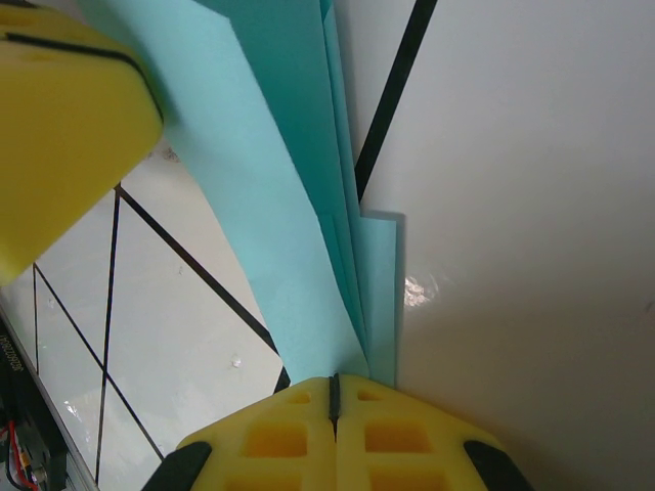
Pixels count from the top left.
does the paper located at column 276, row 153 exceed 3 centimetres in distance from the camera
Yep
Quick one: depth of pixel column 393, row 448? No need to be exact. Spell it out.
Seven centimetres
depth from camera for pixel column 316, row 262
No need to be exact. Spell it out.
Eight centimetres
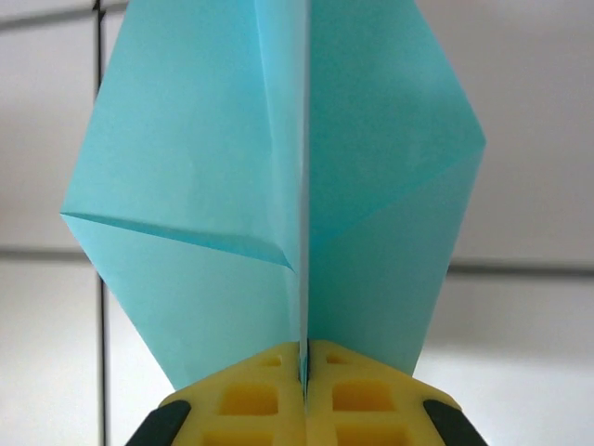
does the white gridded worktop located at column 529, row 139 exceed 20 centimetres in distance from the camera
Nope
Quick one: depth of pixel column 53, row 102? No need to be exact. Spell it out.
Fifteen centimetres
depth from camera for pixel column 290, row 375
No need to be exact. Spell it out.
Seven centimetres
